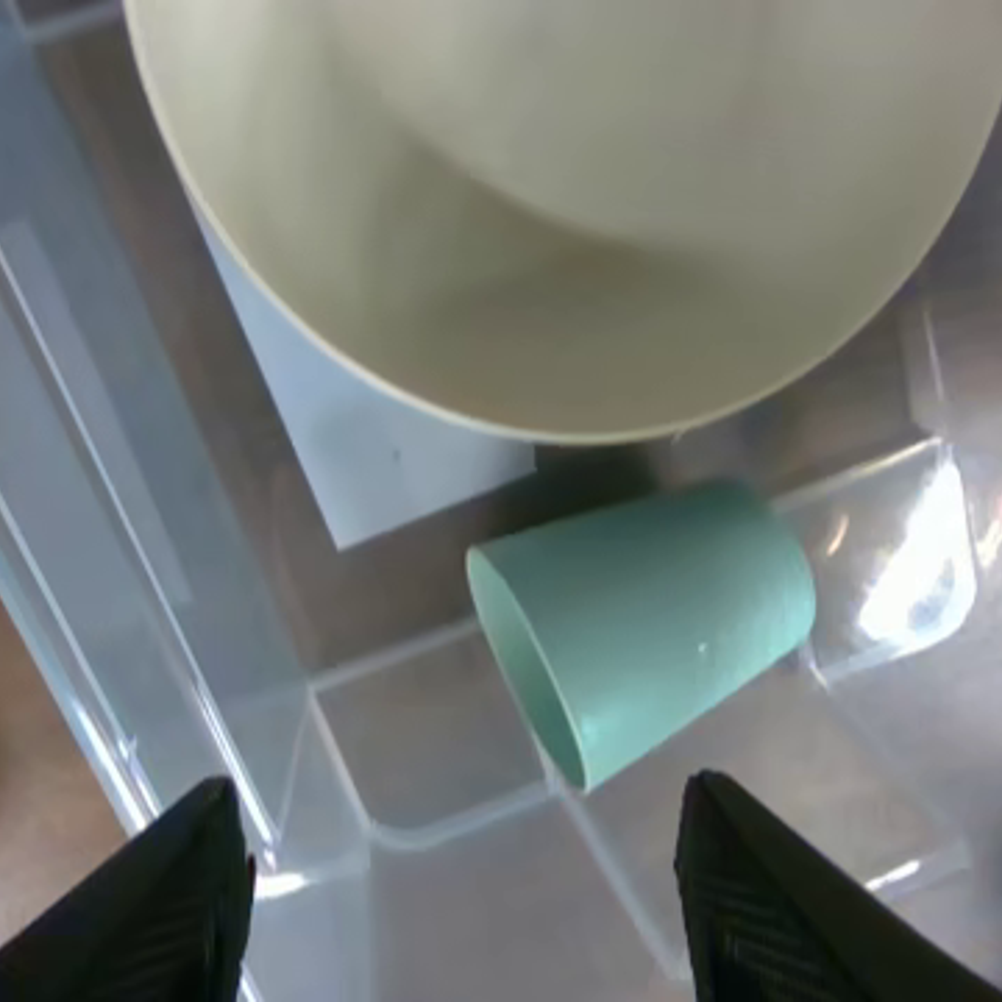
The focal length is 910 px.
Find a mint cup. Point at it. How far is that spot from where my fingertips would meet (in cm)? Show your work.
Where the fingertips would meet: at (465, 823), depth ~ 9.5 cm
Mint cup: at (647, 599), depth ~ 25.7 cm
Ahead = object depth - fingertip depth = 25.7 - 9.5 = 16.2 cm
Right of the fingertips ~ 5.0 cm
Down from the fingertips ~ -0.7 cm
Straight-line distance = sqrt(ahead**2 + right**2 + down**2) = sqrt(16.2**2 + 5.0**2 + (-0.7)**2) = 17.0 cm
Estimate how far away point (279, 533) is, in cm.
29.1
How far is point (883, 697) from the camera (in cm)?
35.1
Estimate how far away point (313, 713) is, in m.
0.310
